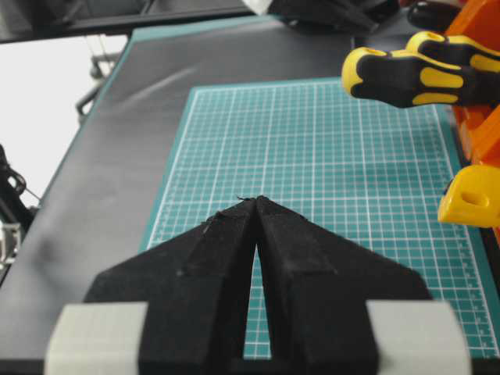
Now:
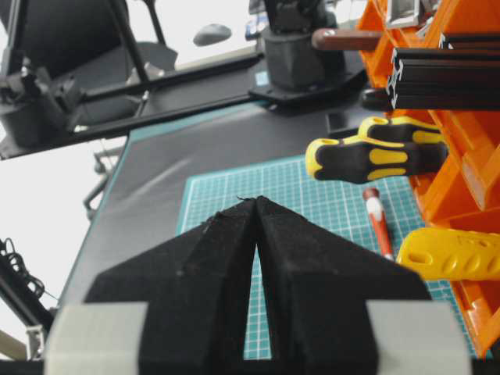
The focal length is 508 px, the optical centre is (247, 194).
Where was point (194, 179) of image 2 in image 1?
[198, 90]
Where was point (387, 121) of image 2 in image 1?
[442, 38]
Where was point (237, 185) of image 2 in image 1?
[246, 102]
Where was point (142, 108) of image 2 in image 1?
[149, 7]
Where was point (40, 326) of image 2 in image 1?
[18, 225]
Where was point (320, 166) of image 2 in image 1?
[361, 80]
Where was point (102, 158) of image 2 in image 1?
[101, 63]
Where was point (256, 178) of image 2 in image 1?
[267, 97]
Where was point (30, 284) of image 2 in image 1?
[11, 179]
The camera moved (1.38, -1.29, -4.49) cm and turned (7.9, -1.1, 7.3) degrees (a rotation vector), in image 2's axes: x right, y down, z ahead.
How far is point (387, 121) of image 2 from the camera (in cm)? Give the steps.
In image 1: (442, 38)
Lens distortion: small
Without the rotation = (442, 38) rotated by (-7.9, 1.1, -7.3) degrees = (430, 88)
Disparity in x = 430 - 387 = 43 px
Pixels from centre = 430 - 247 = 183 px
Depth = (focal length * move right - pixels from centre * move ahead) / disparity = (508 * 1.38 - 183 * (-4.49)) / 43 = (701.04 - (-821.67)) / 43 = 1522.71 / 43 = 35.4 cm
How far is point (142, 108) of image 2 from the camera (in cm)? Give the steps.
In image 1: (149, 7)
Lens distortion: small
Without the rotation = (149, 7) rotated by (-7.9, 1.1, -7.3) degrees = (145, 96)
Disparity in y = 96 - 108 = -12 px
Pixels from centre = 96 - 194 = -98 px
Depth = (focal length * move down - pixels from centre * move ahead) / disparity = (508 * (-1.29) - (-98) * (-4.49)) / (-12) = (-655.32 - 440.02) / (-12) = -1095.34 / (-12) = 91.3 cm
